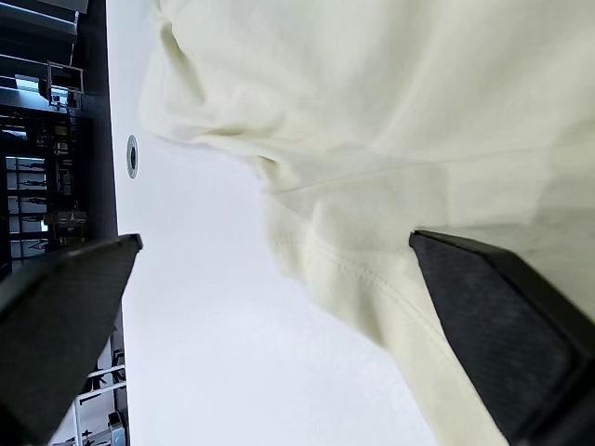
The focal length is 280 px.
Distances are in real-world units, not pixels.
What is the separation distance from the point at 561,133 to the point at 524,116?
11mm

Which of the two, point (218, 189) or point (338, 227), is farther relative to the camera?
point (218, 189)

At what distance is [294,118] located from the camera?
0.465 ft

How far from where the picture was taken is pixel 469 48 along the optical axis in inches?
3.46

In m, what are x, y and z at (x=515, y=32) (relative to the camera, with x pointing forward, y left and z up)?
(0.081, -0.064, 0.059)

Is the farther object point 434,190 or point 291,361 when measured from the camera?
point 291,361

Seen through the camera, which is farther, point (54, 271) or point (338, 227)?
point (338, 227)

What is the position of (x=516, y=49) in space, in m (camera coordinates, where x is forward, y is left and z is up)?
(0.082, -0.065, 0.054)

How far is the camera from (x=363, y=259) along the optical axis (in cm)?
11.9

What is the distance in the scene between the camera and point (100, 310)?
0.08 metres

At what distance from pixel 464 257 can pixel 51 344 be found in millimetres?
95

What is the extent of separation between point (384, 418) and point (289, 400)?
0.213ft

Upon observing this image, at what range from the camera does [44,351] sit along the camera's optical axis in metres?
0.06

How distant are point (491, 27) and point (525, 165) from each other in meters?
0.04

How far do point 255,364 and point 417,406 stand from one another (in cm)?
11.2

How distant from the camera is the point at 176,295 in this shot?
11.82 inches

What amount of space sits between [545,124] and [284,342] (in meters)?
0.15

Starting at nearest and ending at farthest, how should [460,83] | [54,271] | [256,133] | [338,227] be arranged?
[54,271] → [460,83] → [338,227] → [256,133]

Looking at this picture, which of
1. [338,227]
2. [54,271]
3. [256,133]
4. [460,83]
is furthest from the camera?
[256,133]

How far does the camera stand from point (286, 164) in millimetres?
148

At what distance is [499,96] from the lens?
0.281ft

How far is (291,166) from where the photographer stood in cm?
14.6

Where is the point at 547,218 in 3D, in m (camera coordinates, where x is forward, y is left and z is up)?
(0.079, -0.071, 0.005)
